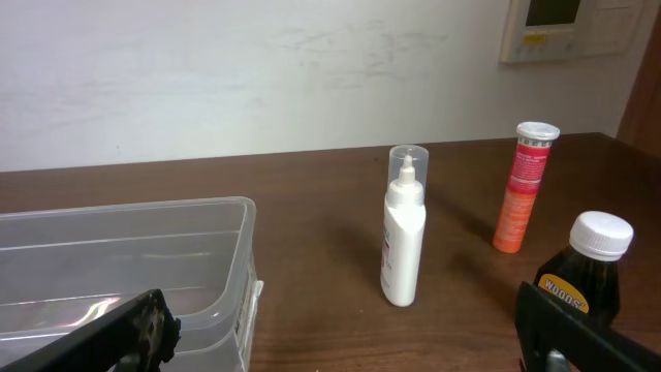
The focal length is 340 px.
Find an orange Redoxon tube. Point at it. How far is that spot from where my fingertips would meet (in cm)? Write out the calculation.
Where the fingertips would meet: pixel (326, 308), depth ≈ 9.5 cm
Orange Redoxon tube: pixel (538, 133), depth ≈ 29.3 cm
Forward = object depth − fingertip depth = 29.3 − 9.5 = 19.8 cm
Right of the fingertips ≈ 18.6 cm
Down from the fingertips ≈ -8.0 cm
Total distance = √(forward² + right² + down²) = √(19.8² + 18.6² + (-8.0)²) = 28.3 cm
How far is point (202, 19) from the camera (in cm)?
51.5
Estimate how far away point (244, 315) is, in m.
0.235
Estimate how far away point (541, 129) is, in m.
0.301
